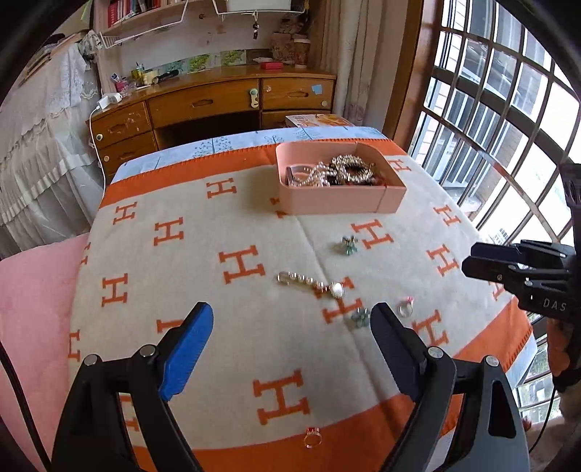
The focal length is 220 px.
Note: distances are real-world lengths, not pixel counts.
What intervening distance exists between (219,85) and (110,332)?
92.2 cm

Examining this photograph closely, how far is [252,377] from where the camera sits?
17.5 cm

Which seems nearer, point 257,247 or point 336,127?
point 257,247

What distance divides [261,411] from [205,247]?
0.636 ft

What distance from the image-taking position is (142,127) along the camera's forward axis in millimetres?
729

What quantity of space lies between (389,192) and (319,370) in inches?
9.32

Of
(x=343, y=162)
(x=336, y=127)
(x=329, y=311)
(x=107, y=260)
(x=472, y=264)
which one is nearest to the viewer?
(x=472, y=264)

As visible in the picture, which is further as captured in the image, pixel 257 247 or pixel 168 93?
pixel 168 93

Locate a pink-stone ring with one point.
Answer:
(405, 308)

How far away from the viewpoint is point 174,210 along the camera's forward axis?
0.976 ft

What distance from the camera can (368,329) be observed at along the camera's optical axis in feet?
0.672

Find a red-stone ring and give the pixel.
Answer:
(312, 438)

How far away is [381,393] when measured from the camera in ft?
0.538

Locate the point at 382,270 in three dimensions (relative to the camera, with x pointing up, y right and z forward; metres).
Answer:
(-0.029, 0.110, 0.248)

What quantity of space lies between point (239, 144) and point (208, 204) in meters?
0.190

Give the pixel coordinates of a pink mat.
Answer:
[33, 291]

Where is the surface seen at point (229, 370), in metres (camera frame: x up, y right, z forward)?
(-0.114, -0.055, 0.177)

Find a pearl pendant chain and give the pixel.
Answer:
[312,283]

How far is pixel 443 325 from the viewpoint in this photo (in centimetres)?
20.3

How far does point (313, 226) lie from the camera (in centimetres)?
28.6

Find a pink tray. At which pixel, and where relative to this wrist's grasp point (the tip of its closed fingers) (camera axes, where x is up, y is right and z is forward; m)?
(338, 200), offset (0.094, 0.064, 0.151)

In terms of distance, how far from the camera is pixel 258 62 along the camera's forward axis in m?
1.010

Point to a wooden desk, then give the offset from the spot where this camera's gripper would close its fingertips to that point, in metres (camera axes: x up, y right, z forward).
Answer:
[218, 102], offset (0.640, -0.298, 0.636)
